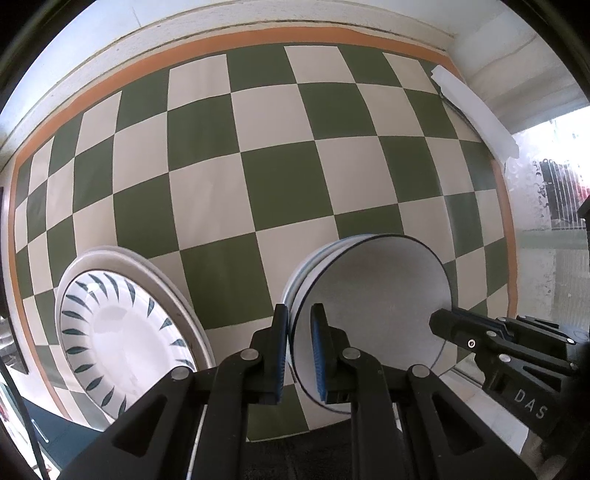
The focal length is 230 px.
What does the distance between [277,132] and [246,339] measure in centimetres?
20.2

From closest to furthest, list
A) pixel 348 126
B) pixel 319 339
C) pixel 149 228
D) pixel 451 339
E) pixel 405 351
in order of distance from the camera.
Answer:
pixel 319 339 < pixel 451 339 < pixel 405 351 < pixel 149 228 < pixel 348 126

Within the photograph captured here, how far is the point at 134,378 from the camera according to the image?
0.162 meters

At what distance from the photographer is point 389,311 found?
0.493 feet

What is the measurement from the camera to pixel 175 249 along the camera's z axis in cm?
19.0

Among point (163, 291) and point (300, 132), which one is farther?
point (300, 132)

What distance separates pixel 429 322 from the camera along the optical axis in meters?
0.129

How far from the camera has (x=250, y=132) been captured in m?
0.197

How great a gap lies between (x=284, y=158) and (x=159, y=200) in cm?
12.9

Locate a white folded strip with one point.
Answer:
(476,115)

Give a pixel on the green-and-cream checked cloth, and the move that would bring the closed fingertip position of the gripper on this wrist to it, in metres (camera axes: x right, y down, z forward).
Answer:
(277,185), offset (-0.019, -0.096, 0.072)

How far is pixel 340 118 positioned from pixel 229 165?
0.128 meters

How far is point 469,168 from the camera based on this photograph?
23.8 cm

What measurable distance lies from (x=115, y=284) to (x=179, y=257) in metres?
0.069

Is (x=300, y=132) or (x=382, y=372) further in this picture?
(x=300, y=132)

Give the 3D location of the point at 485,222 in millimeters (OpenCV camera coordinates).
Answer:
(273, -42, 244)

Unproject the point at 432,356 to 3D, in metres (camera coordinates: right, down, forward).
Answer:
(0.089, 0.069, 0.119)

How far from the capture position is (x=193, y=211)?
0.191 m

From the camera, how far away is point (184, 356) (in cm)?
16.2
